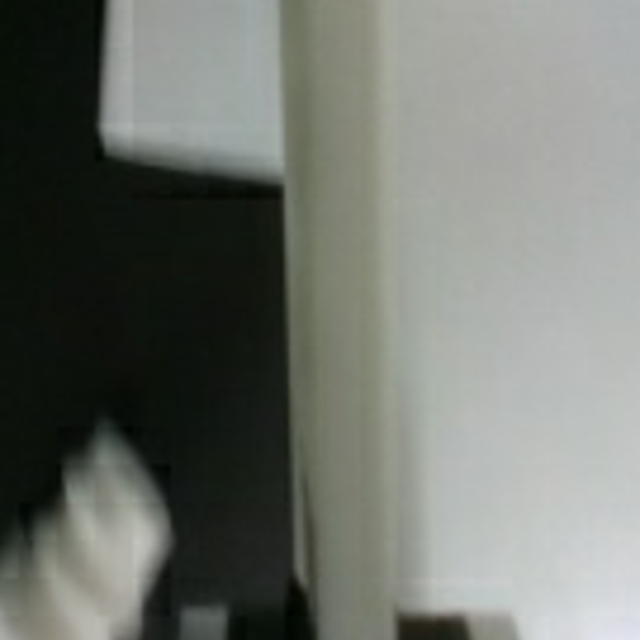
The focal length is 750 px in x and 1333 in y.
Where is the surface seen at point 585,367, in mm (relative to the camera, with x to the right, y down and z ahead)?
(51, 5, 147)

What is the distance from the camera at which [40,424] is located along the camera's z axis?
0.564 feet

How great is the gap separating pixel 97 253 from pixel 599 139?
0.109m

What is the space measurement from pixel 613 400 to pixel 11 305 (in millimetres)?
130

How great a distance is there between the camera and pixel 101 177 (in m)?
0.171

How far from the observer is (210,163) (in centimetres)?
17.4

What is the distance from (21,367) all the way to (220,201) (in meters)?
0.051

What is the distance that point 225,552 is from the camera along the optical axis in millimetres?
179

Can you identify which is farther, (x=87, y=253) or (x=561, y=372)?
(x=87, y=253)

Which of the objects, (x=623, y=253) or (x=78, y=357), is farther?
(x=78, y=357)

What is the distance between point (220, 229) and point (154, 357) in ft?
0.076

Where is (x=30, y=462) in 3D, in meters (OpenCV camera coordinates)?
(-0.067, 0.018, 0.172)

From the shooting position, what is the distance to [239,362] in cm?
17.8

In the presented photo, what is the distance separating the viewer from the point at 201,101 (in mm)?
173

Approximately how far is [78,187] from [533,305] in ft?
0.332

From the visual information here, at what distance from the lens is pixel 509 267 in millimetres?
145

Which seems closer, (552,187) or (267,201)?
(552,187)

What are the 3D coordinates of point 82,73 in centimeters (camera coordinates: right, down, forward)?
(-5.5, -3.2, 17.0)

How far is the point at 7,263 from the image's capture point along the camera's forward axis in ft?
0.556

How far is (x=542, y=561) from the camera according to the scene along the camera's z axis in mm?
148
